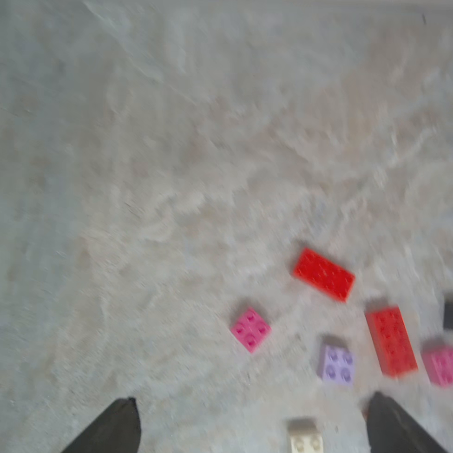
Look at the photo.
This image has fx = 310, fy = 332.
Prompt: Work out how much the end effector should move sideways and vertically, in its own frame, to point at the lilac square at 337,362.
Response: 8.4 centimetres to the right, then 16.8 centimetres down

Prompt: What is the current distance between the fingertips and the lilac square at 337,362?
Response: Roughly 25.0 centimetres

